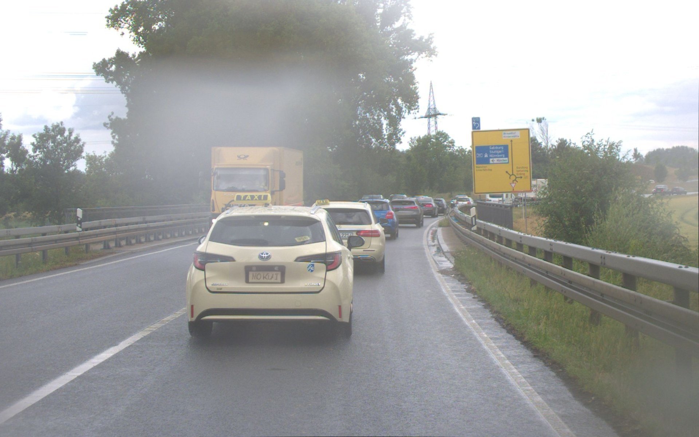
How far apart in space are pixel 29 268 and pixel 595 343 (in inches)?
606

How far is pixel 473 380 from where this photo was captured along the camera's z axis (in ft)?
35.0

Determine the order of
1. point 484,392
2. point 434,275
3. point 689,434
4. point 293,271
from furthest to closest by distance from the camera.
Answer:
point 434,275, point 293,271, point 484,392, point 689,434

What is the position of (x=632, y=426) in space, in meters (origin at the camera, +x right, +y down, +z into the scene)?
(1.87, 1.38, 8.15)

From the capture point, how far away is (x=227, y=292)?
12.4 metres

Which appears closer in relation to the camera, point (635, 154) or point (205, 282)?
point (205, 282)

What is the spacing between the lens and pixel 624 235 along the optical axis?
2439cm

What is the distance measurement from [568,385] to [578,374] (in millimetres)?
128

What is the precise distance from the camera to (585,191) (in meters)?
27.5

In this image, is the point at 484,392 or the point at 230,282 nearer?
the point at 484,392

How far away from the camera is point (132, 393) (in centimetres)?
978

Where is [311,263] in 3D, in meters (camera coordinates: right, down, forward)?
(-0.35, 0.49, 12.35)

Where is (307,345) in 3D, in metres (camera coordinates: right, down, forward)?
(-0.41, 1.34, 12.78)

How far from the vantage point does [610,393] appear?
911 centimetres

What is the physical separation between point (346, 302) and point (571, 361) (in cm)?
249

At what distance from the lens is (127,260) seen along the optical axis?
2978 centimetres

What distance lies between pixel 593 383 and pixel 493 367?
1522mm

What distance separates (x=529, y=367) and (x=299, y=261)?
8.29ft

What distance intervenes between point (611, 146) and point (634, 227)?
305 centimetres

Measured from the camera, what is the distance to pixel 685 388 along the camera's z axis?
9791mm

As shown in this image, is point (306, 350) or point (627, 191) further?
point (627, 191)

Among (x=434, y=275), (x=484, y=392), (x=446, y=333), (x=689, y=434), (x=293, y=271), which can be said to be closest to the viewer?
(x=689, y=434)

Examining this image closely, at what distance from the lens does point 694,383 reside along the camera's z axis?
986 cm
